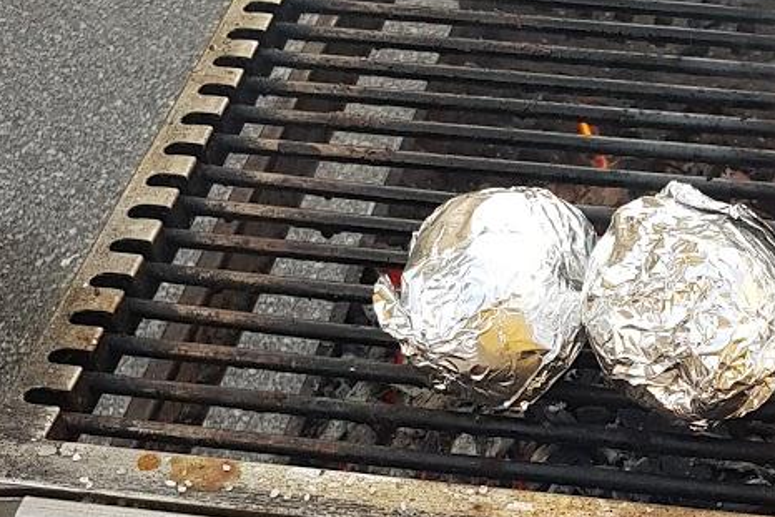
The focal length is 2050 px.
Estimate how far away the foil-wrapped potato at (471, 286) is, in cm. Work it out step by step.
Edges: (372, 299), (582, 299)
True size ~ 9.8 cm
Apparent size = 582 - 372 = 210 px
Depth = focal length * true size / apparent size = 2050 * 9.8 / 210 = 95.7 cm
